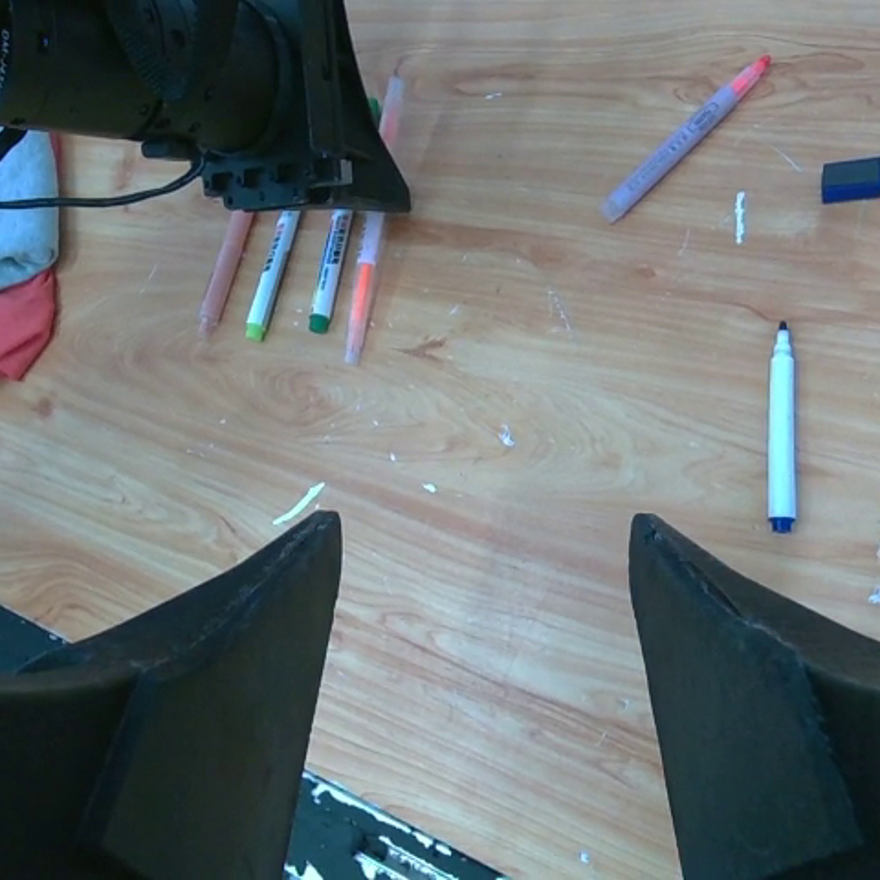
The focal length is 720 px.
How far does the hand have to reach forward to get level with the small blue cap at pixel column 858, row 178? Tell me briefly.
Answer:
Close to 190 mm.
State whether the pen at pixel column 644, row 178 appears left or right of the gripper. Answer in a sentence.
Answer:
I'd say right.
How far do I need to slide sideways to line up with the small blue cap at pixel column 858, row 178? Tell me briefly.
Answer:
Best guess: 160 mm right.
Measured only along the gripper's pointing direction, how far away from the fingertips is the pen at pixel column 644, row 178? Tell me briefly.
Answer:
223 mm forward.
